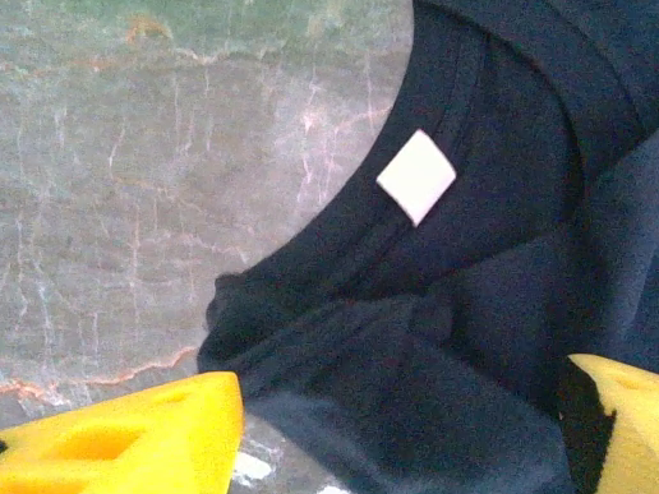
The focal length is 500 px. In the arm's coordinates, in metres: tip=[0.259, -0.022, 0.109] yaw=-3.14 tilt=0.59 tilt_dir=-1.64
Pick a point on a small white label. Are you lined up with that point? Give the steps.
Small white label: at (419, 174)
Going straight down, the gripper lands at: (390, 331)
Offset right in the image ≈ 0.012 m
Offset up in the image ≈ 0.057 m
Image right, in the arm's axes = (cos(yaw), sin(yaw)) = (cos(-3.14), sin(-3.14)) = (-1.000, -0.002)
Image up, in the arm's axes = (-sin(yaw), cos(yaw)) = (0.002, -1.000)
Move = offset right × image right + offset up × image up = 0.012 × (-1.000, -0.002) + 0.057 × (0.002, -1.000) = (-0.012, -0.057) m
Goal = tip + move = (0.259, -0.022) + (-0.012, -0.057) = (0.247, -0.079) m
Distance to move = √((-0.012)² + (-0.057)²) = 0.058 m
Lined up (within 0.02 m)? 0.058 ≥ 0.02, so no
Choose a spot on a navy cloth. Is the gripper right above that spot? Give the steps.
Navy cloth: at (604, 78)
Going straight down, the gripper lands at: (390, 331)
Offset right in the image ≈ 0.080 m
Offset up in the image ≈ 0.090 m
Image right, in the arm's axes = (cos(yaw), sin(yaw)) = (cos(-3.14), sin(-3.14)) = (-1.000, -0.002)
Image up, in the arm's axes = (-sin(yaw), cos(yaw)) = (0.002, -1.000)
Move = offset right × image right + offset up × image up = 0.080 × (-1.000, -0.002) + 0.090 × (0.002, -1.000) = (-0.080, -0.090) m
Goal = tip + move = (0.259, -0.022) + (-0.080, -0.090) = (0.179, -0.112) m
Distance to move = √((-0.080)² + (-0.090)²) = 0.120 m
Lined up (within 0.02 m)? 0.120 ≥ 0.02, so no
